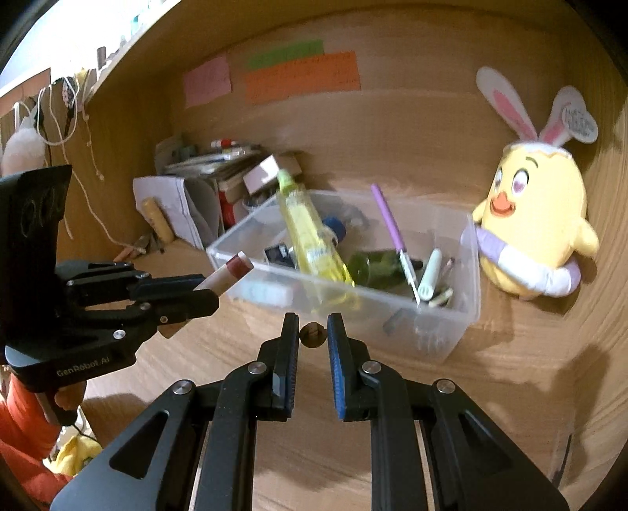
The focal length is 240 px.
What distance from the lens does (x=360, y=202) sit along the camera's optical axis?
29.9 cm

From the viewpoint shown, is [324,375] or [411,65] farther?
[411,65]

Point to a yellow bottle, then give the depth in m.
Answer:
[310,239], 0.254 m

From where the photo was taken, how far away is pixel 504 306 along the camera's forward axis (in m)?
0.210

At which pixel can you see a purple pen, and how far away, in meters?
[388,220], 0.251 meters

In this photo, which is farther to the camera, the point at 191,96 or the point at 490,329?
the point at 191,96

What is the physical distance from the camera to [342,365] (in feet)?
0.261

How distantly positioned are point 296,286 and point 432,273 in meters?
0.138

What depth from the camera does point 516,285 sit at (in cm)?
17.9

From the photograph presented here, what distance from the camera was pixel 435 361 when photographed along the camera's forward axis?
0.183 metres

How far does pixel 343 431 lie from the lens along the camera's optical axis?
154 millimetres

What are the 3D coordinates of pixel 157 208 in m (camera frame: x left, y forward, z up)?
(0.293, 0.391, 0.103)

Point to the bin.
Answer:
(467, 283)

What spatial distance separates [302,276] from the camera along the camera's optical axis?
7.60 inches

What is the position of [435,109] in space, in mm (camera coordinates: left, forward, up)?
(-171, 250, 207)

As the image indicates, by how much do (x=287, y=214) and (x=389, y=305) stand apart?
0.172 metres

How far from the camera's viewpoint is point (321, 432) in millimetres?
155

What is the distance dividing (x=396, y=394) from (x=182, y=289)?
140 mm

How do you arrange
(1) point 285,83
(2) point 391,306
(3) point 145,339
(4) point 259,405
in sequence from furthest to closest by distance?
(1) point 285,83, (2) point 391,306, (3) point 145,339, (4) point 259,405

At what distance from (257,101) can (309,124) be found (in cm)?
11.1
